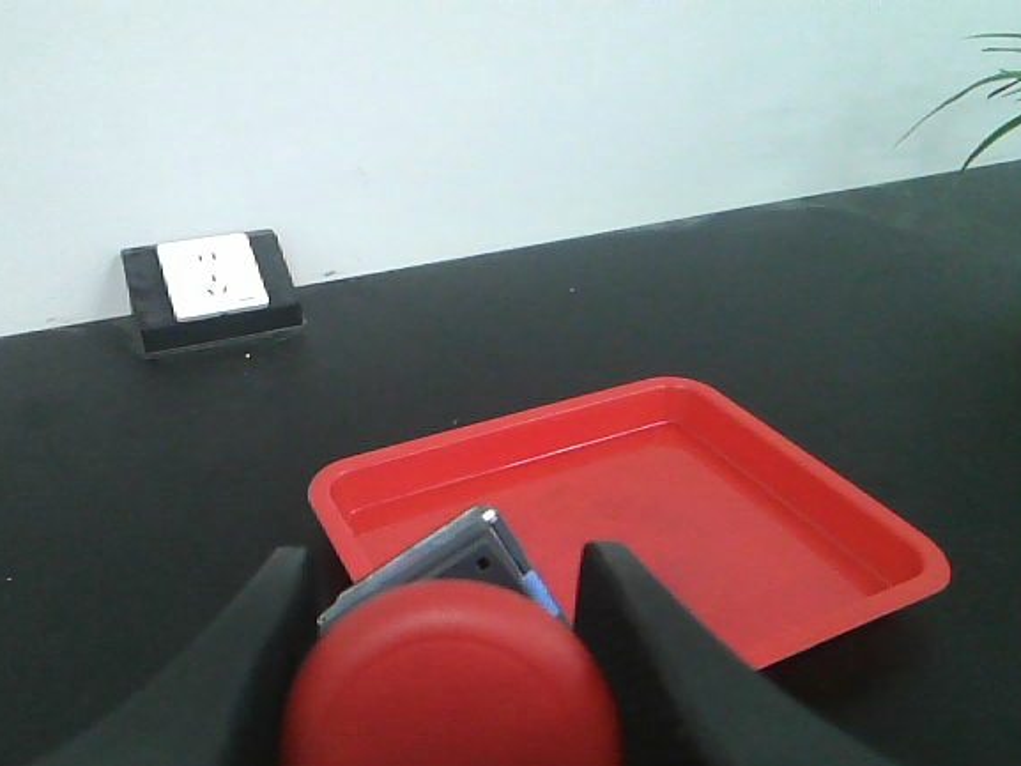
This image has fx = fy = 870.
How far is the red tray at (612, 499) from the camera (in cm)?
53.7
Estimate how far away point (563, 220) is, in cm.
103.6
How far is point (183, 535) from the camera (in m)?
0.584
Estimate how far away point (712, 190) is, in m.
1.112
